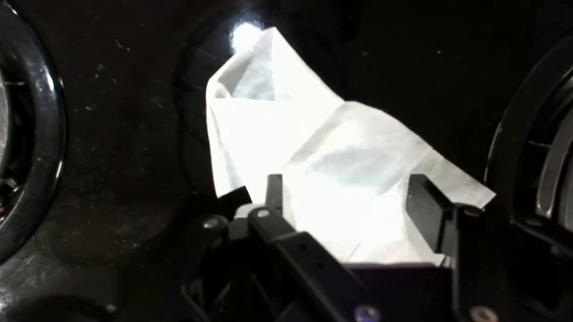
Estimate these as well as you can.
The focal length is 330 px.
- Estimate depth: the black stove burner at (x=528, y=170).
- Its depth is about 7 inches.
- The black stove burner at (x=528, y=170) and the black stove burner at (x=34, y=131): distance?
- 11 inches
